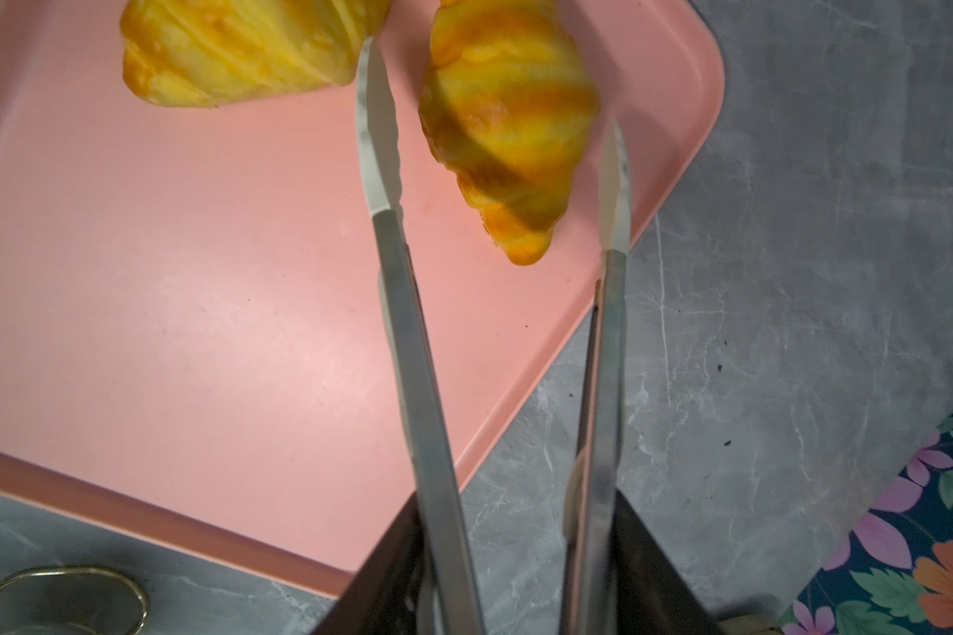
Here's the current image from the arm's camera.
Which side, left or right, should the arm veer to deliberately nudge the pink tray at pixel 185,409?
left
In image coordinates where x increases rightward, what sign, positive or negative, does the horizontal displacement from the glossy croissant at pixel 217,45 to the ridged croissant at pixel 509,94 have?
positive
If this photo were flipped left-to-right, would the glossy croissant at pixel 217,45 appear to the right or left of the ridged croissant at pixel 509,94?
right
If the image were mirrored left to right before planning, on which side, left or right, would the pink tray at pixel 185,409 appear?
right
